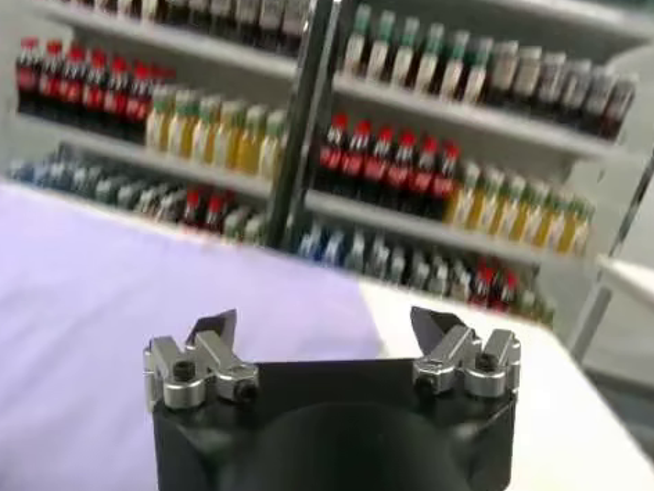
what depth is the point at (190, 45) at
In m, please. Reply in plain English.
Roughly 1.22 m.
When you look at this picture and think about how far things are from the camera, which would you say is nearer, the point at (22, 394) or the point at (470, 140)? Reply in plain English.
The point at (22, 394) is closest.
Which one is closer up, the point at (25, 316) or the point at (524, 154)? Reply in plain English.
The nearer one is the point at (25, 316).
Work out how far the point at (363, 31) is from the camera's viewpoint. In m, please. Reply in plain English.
The point at (363, 31) sits about 1.15 m away.
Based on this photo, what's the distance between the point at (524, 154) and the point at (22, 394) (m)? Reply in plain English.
About 1.33 m apart.
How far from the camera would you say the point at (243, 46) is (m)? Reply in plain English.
The camera is 1.25 m from the point at (243, 46).
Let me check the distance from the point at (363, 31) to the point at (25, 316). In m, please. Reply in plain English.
It comes to 1.05 m.
